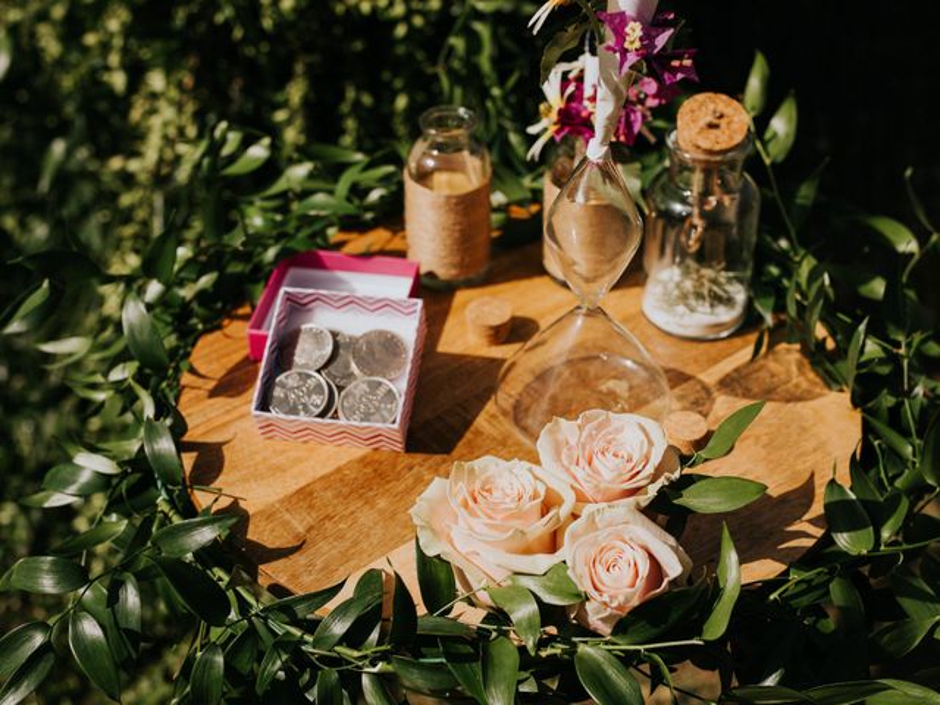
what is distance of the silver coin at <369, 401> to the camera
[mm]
740mm
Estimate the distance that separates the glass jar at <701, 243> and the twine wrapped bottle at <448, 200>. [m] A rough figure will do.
0.13m
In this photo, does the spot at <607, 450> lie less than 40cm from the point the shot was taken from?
No
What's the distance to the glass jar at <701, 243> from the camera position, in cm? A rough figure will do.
79cm
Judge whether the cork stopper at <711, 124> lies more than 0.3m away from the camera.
Yes
